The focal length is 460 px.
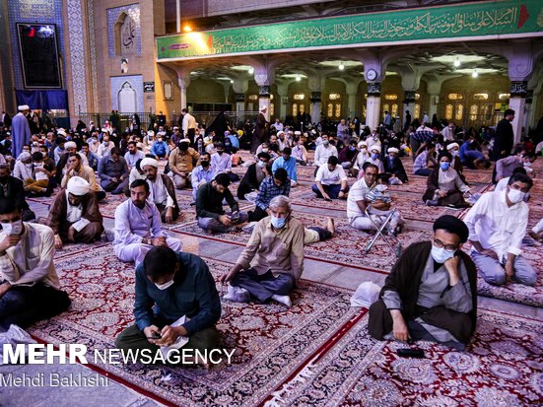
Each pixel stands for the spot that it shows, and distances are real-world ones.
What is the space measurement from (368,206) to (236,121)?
1247cm

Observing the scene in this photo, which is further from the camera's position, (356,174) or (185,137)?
(185,137)

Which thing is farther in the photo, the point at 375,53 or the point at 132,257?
the point at 375,53

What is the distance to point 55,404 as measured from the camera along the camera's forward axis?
1891 millimetres

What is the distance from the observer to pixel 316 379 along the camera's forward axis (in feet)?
6.78

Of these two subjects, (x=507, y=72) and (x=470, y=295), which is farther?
(x=507, y=72)

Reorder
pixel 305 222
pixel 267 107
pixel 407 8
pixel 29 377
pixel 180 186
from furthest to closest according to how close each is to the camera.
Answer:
pixel 267 107 → pixel 407 8 → pixel 180 186 → pixel 305 222 → pixel 29 377

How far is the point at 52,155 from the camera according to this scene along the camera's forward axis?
26.7ft

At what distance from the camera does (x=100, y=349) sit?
2315mm

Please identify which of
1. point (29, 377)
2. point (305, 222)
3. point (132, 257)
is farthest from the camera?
point (305, 222)

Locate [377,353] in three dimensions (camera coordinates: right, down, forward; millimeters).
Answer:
(535, 752, 2280)

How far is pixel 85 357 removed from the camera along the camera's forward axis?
224 centimetres

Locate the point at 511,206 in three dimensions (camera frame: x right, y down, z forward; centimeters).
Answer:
(172, 2, 321)

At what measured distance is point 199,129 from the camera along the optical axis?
12.3 metres

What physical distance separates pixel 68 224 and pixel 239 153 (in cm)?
859

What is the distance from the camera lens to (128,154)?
735 cm

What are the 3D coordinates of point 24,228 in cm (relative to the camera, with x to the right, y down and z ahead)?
(-137, 14, 258)

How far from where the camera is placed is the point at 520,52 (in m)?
10.4

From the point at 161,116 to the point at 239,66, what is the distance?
4127 millimetres

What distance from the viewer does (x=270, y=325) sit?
2.60 metres

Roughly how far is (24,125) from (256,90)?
56.9 feet

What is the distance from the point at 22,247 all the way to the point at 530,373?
268 centimetres

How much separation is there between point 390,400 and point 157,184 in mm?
3570
